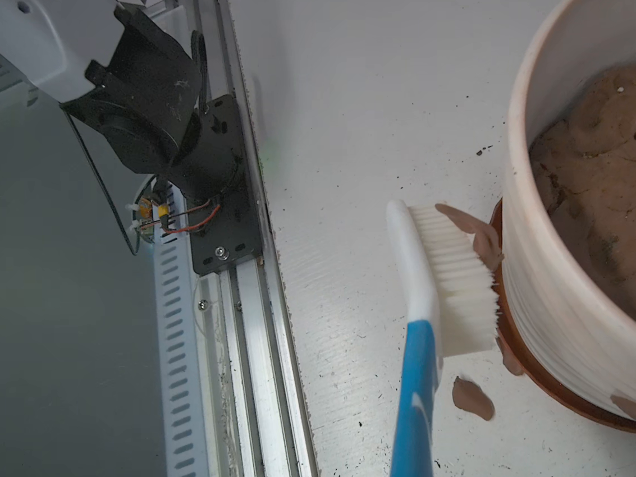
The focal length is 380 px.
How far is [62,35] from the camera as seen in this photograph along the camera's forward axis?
0.261 meters

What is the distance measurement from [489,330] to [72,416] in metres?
0.402

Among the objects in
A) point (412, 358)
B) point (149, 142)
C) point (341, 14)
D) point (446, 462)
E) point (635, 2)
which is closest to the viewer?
point (412, 358)

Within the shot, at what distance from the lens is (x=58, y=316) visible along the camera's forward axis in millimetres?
426

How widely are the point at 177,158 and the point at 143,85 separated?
2.34 inches

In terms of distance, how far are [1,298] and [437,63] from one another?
51.4 cm

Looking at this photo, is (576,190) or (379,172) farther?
(379,172)

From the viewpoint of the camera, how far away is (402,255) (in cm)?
12.9

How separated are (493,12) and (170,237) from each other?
0.391 metres

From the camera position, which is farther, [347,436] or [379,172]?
[379,172]

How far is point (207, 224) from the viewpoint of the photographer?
390 millimetres

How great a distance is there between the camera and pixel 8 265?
0.478 metres

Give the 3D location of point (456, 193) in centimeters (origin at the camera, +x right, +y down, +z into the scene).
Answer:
(12.4, -3.6, 32.1)

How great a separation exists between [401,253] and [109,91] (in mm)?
242

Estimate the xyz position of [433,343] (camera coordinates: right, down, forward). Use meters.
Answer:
(0.033, 0.028, 0.099)

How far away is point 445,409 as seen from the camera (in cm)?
26.1

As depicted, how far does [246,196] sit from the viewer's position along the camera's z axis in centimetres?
38.8

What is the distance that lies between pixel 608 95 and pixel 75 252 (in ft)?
1.619

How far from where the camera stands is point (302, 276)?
34.6 centimetres

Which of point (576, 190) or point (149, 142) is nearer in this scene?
point (576, 190)

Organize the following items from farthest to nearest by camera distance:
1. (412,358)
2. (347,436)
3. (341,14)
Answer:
1. (341,14)
2. (347,436)
3. (412,358)

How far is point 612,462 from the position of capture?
0.691 ft

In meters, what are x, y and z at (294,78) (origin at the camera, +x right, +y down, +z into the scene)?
(-0.021, -0.161, 0.440)
